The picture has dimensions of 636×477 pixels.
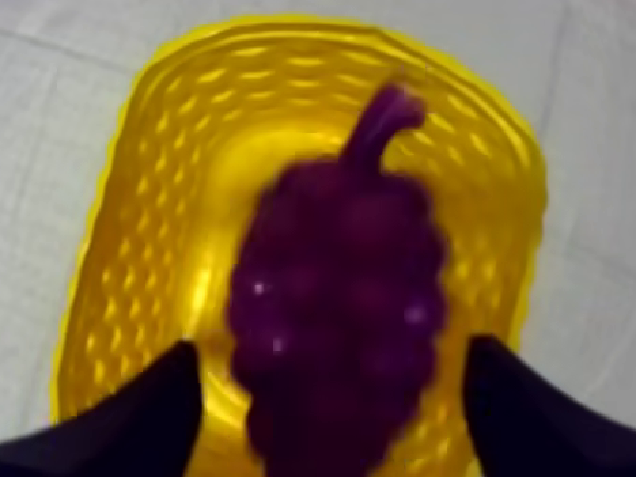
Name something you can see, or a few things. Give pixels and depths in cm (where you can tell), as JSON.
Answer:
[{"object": "grapes", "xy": [337, 307]}, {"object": "yellow basket", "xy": [154, 103], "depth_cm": 19.8}]

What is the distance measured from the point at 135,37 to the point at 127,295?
170 millimetres

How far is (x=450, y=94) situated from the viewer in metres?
0.205

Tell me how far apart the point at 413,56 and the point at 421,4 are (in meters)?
0.138

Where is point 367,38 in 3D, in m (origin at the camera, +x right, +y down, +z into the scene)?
(0.019, -0.078, 0.196)

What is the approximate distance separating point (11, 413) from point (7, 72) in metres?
0.214

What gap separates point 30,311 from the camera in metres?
0.278

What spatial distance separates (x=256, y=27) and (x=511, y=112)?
0.349 ft

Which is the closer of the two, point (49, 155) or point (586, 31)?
point (49, 155)

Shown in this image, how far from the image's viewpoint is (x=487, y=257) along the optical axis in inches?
9.04

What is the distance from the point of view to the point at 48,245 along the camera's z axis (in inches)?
11.11

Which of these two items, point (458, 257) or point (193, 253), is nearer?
point (458, 257)

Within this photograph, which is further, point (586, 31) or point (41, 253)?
point (586, 31)

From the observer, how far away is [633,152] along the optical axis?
0.308 m

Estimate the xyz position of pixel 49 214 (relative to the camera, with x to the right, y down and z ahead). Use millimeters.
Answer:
(-159, -14, 284)

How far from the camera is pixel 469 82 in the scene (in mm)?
197

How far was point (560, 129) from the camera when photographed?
0.306 m

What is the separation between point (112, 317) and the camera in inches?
8.20
